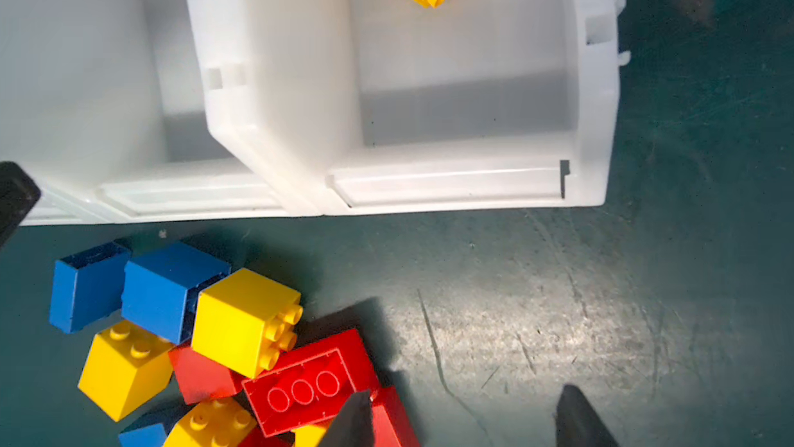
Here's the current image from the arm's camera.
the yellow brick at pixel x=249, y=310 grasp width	2 in.
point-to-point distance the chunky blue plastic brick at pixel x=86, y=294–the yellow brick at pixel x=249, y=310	4 in.
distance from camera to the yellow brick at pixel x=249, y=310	9 in.
